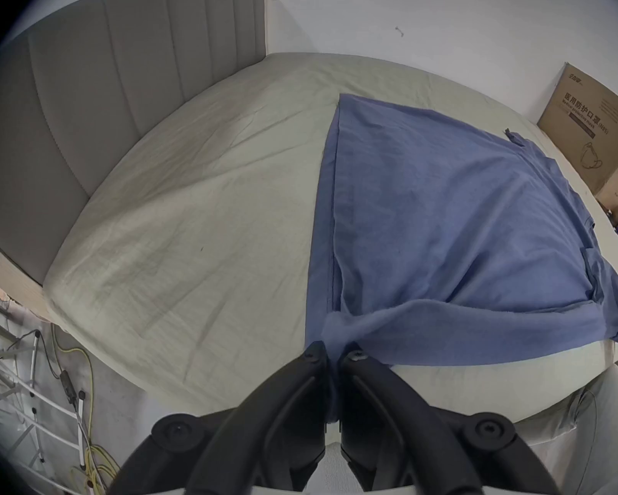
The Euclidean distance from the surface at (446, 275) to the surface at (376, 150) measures 17.9cm.
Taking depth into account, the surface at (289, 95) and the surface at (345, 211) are 32.3cm apart.
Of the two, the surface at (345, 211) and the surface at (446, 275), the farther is the surface at (345, 211).
